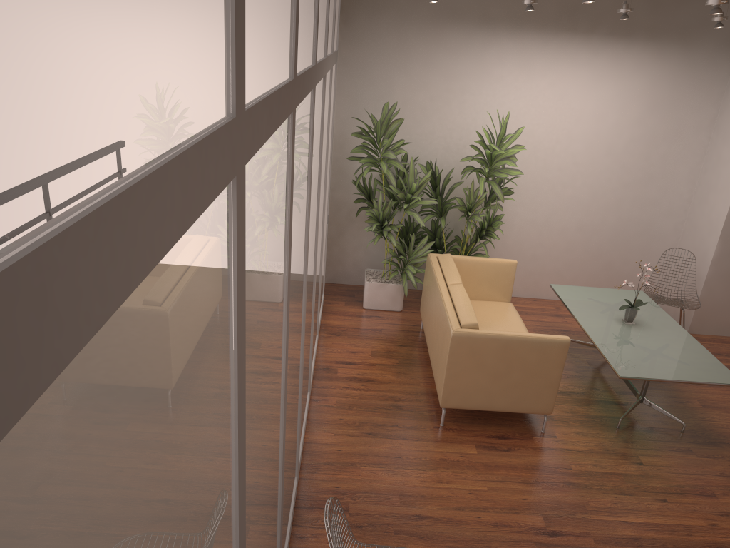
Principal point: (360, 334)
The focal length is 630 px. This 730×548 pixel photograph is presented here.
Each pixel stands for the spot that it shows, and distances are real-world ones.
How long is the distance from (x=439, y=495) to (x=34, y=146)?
3.89m

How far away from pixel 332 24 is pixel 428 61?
2120mm

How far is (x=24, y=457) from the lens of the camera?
43 centimetres

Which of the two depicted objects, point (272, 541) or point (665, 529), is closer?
point (272, 541)

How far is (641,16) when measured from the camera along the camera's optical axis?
20.1ft

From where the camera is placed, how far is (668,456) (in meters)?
4.66

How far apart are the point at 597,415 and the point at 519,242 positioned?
263 centimetres

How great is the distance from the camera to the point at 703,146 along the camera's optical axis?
666 centimetres

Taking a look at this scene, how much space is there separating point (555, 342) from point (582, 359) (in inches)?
68.1

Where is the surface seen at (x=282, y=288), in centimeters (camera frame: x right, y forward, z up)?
(-27, 217, 16)

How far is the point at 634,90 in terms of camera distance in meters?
6.42

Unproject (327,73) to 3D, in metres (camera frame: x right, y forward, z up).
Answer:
(-0.22, 4.24, 1.76)

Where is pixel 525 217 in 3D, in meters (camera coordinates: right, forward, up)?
(1.84, 6.99, 1.31)

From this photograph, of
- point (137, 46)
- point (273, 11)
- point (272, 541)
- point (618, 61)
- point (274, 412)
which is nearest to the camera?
point (137, 46)

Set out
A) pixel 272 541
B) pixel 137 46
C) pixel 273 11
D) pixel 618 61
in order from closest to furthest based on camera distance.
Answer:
pixel 137 46 → pixel 273 11 → pixel 272 541 → pixel 618 61

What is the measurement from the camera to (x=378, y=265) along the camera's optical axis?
23.7ft

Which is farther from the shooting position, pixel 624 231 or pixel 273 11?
pixel 624 231

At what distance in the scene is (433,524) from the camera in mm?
3815

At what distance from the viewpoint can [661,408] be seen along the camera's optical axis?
16.6 feet

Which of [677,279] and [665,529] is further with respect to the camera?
[677,279]

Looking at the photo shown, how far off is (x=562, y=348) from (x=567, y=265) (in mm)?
3021

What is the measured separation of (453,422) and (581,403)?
3.98ft

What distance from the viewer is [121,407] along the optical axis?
0.62 m
